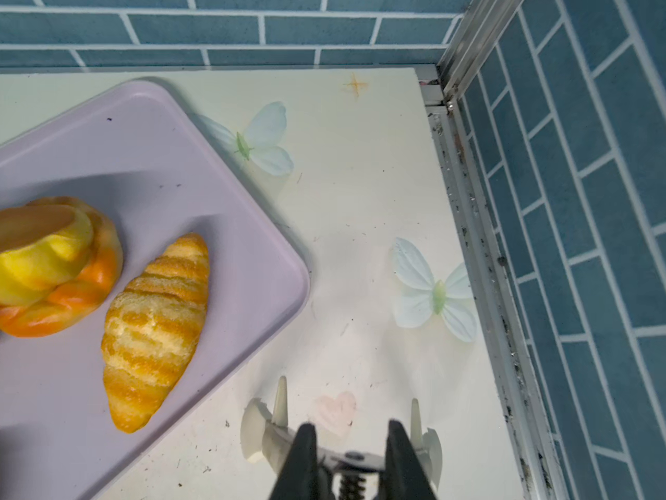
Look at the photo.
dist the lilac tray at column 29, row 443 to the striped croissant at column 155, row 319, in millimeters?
128 millimeters
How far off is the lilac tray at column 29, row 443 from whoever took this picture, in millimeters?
257 millimeters
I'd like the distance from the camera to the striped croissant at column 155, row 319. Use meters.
0.252 meters
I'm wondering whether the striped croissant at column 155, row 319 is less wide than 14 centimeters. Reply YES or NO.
YES
